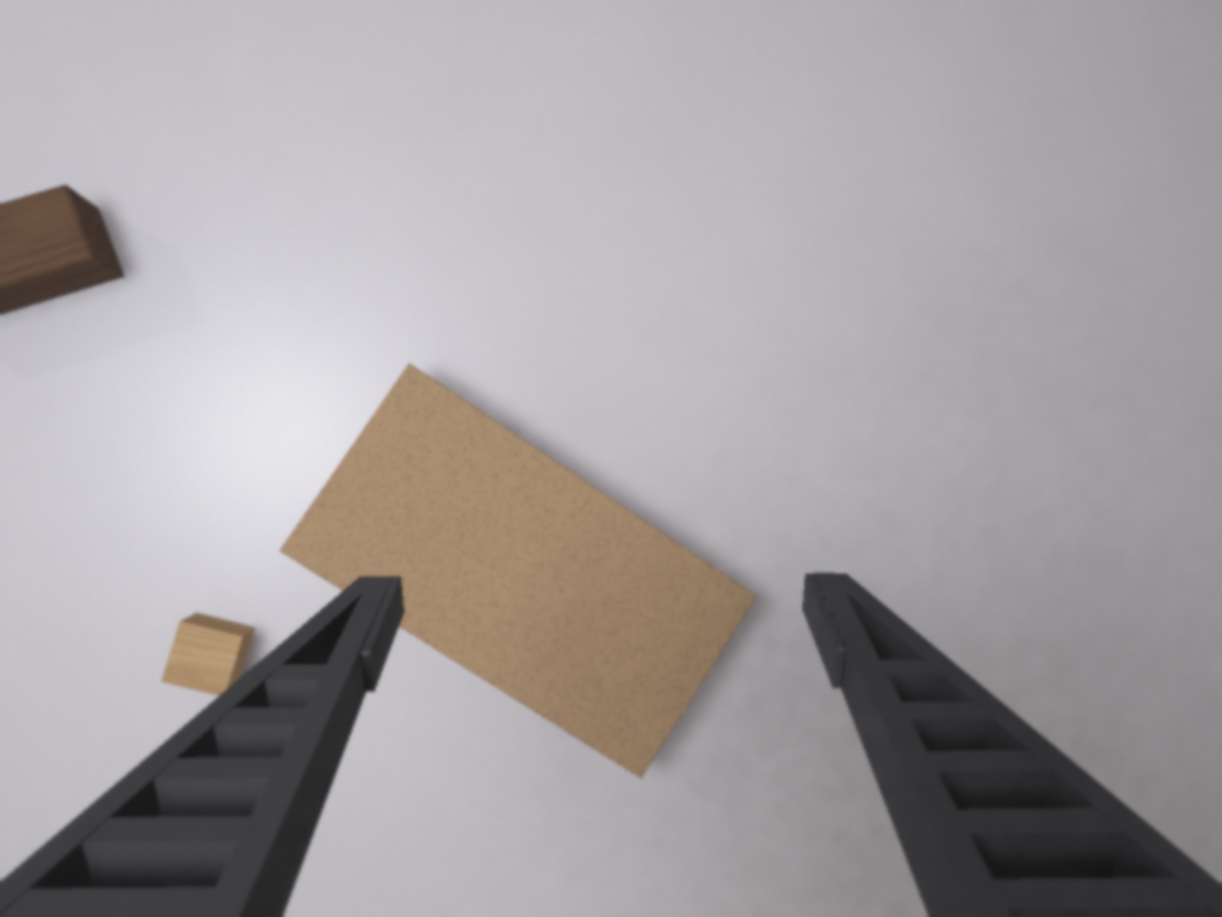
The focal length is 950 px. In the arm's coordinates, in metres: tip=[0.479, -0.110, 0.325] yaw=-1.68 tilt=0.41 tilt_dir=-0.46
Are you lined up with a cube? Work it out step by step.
Cube: at (207, 654)
Going straight down, the gripper lands at: (512, 513)
Offset right in the picture ≈ -0.124 m
Offset up in the picture ≈ -0.057 m
Picture right, in the arm's axes = (cos(yaw), sin(yaw)) = (cos(-1.68), sin(-1.68)) = (-0.109, -0.994)
Picture up, in the arm's axes = (-sin(yaw), cos(yaw)) = (0.994, -0.109)
Move = offset right × picture right + offset up × picture up = -0.124 × (-0.109, -0.994) + (-0.057) × (0.994, -0.109) = (-0.043, 0.129) m
Goal = tip + move = (0.479, -0.110) + (-0.043, 0.129) = (0.436, 0.019) m
Length of the move = √((-0.043)² + 0.129²) = 0.136 m
Lined up (within 0.02 m)? 0.136 ≥ 0.02, so no
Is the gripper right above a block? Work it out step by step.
Block: at (52, 249)
Going straight down, the gripper lands at: (512, 513)
Offset right in the picture ≈ -0.177 m
Offset up in the picture ≈ 0.104 m
Picture right, in the arm's axes = (cos(yaw), sin(yaw)) = (cos(-1.68), sin(-1.68)) = (-0.109, -0.994)
Picture up, in the arm's axes = (-sin(yaw), cos(yaw)) = (0.994, -0.109)
Move = offset right × picture right + offset up × picture up = -0.177 × (-0.109, -0.994) + 0.104 × (0.994, -0.109) = (0.123, 0.165) m
Goal = tip + move = (0.479, -0.110) + (0.123, 0.165) = (0.602, 0.055) m
Length of the move = √(0.123² + 0.165²) = 0.206 m
Lined up (within 0.02 m)? 0.206 ≥ 0.02, so no
